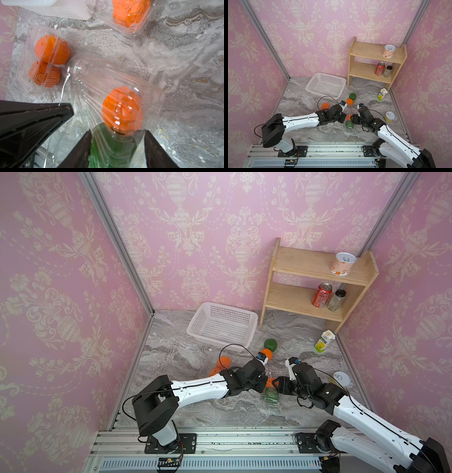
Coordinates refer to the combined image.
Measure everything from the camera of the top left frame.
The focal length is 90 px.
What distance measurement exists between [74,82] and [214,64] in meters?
0.296

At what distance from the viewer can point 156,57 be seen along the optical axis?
0.174 m

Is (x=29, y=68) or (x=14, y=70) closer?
(x=29, y=68)

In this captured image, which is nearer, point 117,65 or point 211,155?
point 211,155

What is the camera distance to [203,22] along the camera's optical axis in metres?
0.143

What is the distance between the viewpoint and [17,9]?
58.6 centimetres

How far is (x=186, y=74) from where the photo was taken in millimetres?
148

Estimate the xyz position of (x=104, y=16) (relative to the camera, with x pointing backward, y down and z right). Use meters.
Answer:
(-0.242, -0.163, -0.018)

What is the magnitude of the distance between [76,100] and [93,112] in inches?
2.54

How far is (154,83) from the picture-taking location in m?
0.172

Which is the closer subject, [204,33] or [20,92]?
[204,33]

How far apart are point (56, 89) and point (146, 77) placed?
0.288 meters

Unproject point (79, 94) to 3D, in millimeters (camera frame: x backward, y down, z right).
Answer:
(-260, 27, -88)

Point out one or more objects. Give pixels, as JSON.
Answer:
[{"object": "dark green orange", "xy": [113, 148]}]

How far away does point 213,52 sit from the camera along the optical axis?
13.4cm

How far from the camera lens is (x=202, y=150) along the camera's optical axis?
13.3 cm

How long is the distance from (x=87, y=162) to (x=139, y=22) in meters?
0.194

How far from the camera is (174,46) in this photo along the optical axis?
0.524ft
